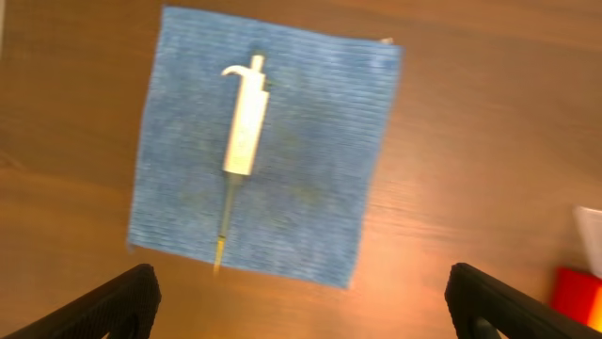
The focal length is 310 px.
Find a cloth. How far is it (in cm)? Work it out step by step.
Location: (333, 74)
Edge pixels: (239, 267), (283, 26)
Size in the image = sqrt((283 - 239)^2 + (267 - 26)^2) = 245 px
True size: about 30.0 cm
Distance = focal length * true size / size in the image = 310 * 30.0 / 245 = 38.0 cm
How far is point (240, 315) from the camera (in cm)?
39.5
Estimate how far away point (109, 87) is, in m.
0.376
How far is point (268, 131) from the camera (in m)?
0.372
